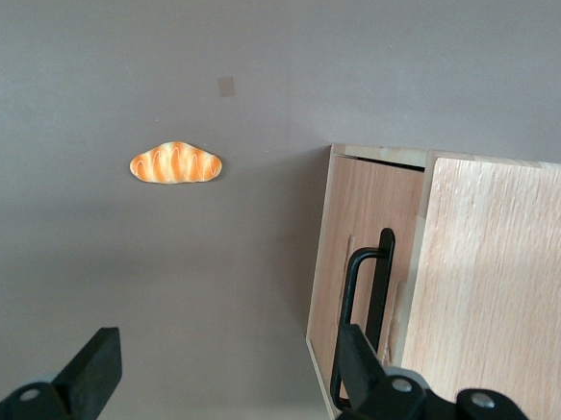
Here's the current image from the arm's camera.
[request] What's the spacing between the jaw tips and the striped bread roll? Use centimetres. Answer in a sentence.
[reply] The Euclidean distance from the gripper fingertips to the striped bread roll is 41.6cm.
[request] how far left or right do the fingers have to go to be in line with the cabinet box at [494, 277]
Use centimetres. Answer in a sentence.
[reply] Measured sideways from the fingers, the position of the cabinet box is 19.6cm to the right.
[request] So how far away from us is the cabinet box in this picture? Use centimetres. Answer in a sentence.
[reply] From where the picture was taken, the cabinet box is about 28.5cm away.
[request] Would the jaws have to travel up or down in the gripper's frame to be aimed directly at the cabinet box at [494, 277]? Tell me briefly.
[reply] Shift down.
